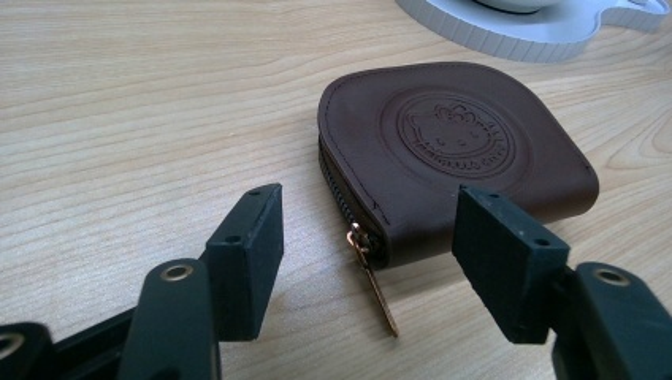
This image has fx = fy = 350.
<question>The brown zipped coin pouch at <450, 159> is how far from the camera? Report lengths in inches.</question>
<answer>5.2 inches, roughly.</answer>
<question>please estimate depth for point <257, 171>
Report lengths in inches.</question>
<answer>Roughly 5.8 inches from the viewpoint.</answer>
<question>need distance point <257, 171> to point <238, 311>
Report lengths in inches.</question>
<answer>3.3 inches</answer>
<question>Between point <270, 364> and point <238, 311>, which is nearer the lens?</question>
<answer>Point <238, 311>.</answer>
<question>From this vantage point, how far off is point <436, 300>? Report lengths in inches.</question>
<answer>Its depth is about 5.0 inches.</answer>
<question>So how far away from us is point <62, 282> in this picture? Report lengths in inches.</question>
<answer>Roughly 4.3 inches.</answer>
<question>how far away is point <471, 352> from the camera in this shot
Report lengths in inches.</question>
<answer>Depth: 4.6 inches.</answer>
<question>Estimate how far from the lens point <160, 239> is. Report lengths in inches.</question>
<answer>Around 4.8 inches.</answer>
